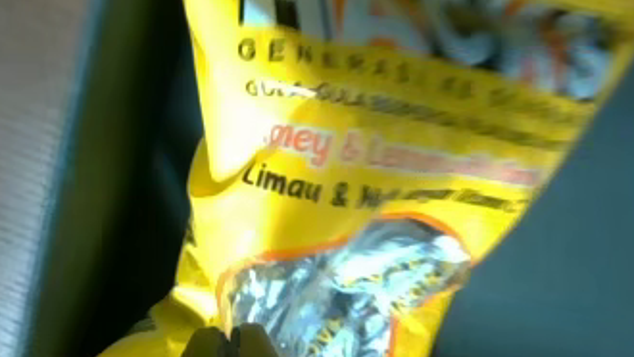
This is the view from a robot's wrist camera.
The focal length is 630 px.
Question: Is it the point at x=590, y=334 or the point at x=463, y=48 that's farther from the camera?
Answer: point at x=590, y=334

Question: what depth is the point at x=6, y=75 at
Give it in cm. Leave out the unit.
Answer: 17

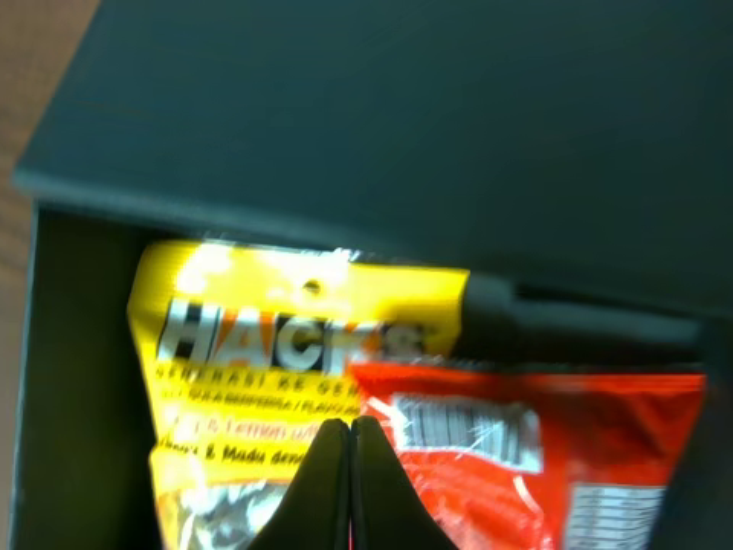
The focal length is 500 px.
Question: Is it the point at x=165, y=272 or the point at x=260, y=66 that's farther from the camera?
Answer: point at x=165, y=272

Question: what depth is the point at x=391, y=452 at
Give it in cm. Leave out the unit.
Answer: 8

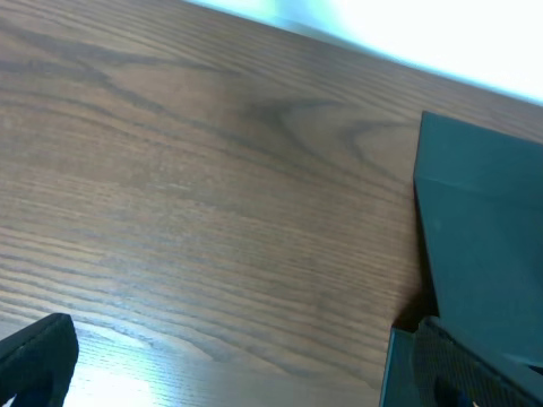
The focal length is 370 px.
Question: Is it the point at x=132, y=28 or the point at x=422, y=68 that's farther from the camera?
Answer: point at x=422, y=68

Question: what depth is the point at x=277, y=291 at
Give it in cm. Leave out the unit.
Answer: 37

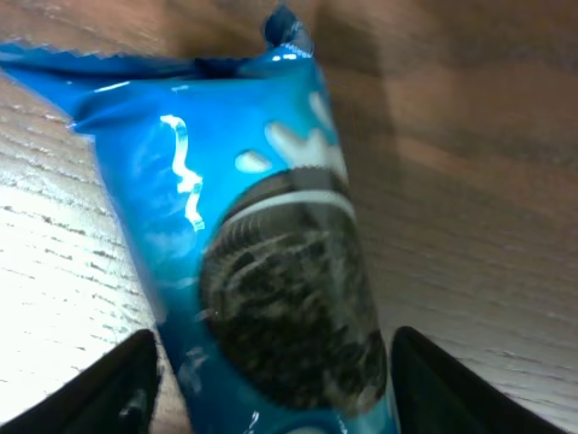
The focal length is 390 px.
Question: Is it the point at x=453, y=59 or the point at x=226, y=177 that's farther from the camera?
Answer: point at x=453, y=59

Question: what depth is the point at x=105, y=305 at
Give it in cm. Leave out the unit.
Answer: 10

